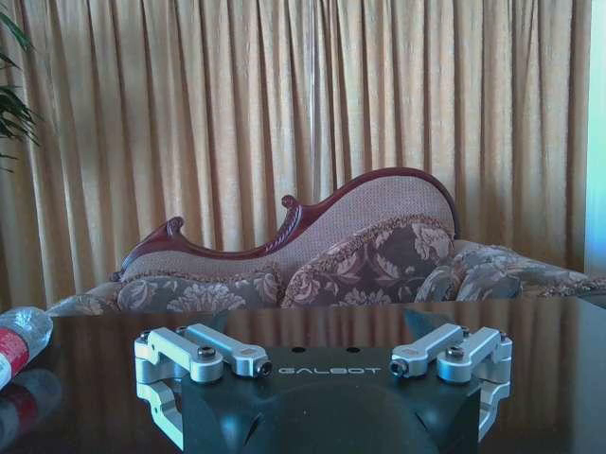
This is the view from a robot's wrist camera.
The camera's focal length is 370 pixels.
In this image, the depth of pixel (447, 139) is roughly 2.29 m.
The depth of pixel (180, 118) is 2.28 m.
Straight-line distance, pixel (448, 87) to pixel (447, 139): 0.32 m.
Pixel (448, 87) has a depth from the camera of 2.27 m.
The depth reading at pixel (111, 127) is 2.30 m.
